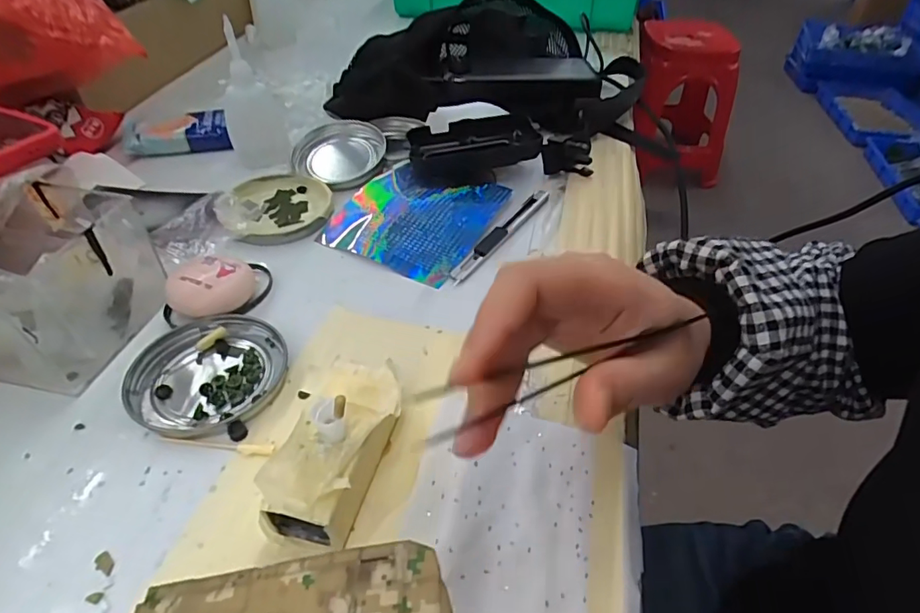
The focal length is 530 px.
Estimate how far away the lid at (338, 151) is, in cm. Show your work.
Edges: (291, 155), (385, 155)
Actual size across the view ≈ 8.1 cm
Size in the image = 385 - 291 = 94 px
Depth = focal length * actual size / size in the image = 530 * 8.1 / 94 = 45.7 cm
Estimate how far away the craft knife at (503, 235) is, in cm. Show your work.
Edges: (452, 280), (546, 190)
Actual size across the view ≈ 9.8 cm
Size in the image = sqrt((546 - 452)^2 + (280 - 190)^2) = 130 px
Depth = focal length * actual size / size in the image = 530 * 9.8 / 130 = 40.0 cm
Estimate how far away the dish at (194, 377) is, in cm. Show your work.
Edges: (123, 407), (286, 345)
Actual size across the view ≈ 9.6 cm
Size in the image = sqrt((286 - 123)^2 + (407 - 345)^2) = 174 px
Depth = focal length * actual size / size in the image = 530 * 9.6 / 174 = 29.2 cm
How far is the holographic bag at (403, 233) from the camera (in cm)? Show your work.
Edges: (318, 240), (511, 189)
Actual size across the view ≈ 15.4 cm
Size in the image = sqrt((511 - 318)^2 + (240 - 189)^2) = 200 px
Depth = focal length * actual size / size in the image = 530 * 15.4 / 200 = 40.8 cm
